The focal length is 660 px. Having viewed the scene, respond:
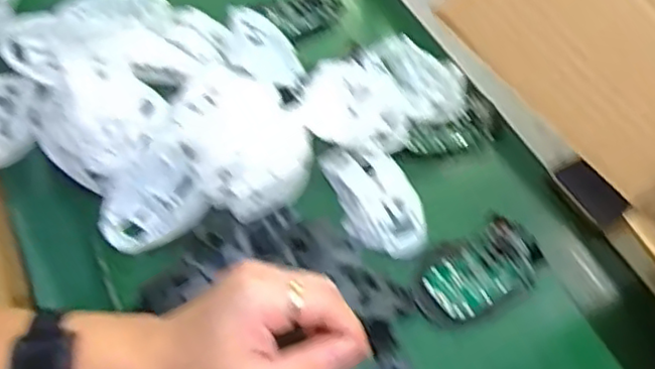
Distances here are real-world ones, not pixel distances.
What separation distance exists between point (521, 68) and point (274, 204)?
0.245 m

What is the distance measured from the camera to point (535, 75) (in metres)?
0.377

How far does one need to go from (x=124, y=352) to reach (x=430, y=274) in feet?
0.832

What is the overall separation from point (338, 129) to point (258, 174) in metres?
0.082

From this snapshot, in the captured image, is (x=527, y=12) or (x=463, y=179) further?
(x=463, y=179)

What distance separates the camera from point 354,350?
0.377m

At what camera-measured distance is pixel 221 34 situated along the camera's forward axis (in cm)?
65.3

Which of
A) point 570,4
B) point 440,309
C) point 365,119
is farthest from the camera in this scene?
point 365,119

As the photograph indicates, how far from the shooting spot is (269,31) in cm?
66.5

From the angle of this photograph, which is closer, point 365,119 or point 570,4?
point 570,4

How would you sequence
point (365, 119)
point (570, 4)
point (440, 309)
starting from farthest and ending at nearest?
point (365, 119)
point (440, 309)
point (570, 4)

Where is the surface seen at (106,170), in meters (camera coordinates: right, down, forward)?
(-0.180, -0.011, 0.536)

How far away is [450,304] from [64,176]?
0.335 metres

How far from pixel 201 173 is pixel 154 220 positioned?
5.5cm

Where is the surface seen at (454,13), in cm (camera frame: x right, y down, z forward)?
(7.2, -9.7, 37.4)

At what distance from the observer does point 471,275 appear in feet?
1.746

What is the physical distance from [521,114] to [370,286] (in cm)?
26.9

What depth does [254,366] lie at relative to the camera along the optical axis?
364 mm

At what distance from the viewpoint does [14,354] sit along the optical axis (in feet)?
1.223

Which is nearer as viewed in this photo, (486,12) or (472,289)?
(486,12)

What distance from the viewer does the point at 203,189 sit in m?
0.539

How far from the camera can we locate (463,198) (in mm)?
621

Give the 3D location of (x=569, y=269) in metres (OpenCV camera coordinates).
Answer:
(0.224, 0.079, 0.610)
